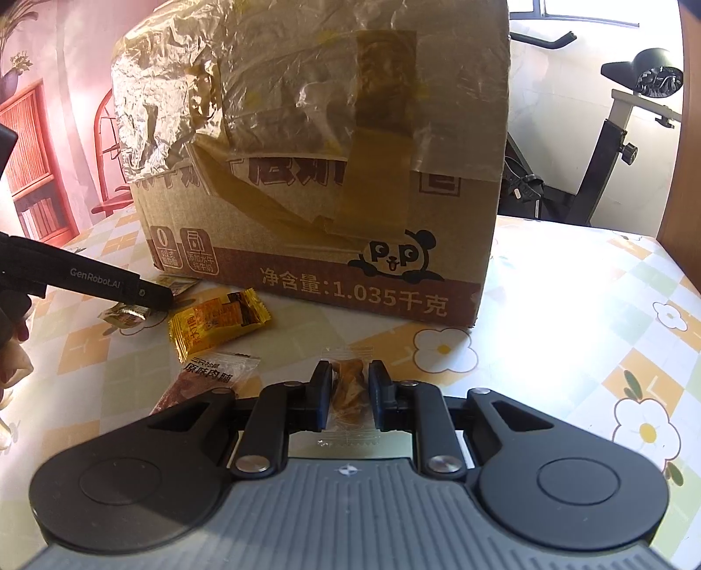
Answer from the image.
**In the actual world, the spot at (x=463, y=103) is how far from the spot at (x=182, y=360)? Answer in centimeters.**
roughly 21.2 cm

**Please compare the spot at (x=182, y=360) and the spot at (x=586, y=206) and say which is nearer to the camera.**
the spot at (x=182, y=360)

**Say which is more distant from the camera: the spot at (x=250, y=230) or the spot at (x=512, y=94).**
the spot at (x=512, y=94)

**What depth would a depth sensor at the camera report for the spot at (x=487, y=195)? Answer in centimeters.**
roughly 14.5 cm

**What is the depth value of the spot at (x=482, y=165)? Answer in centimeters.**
roughly 13.7 cm

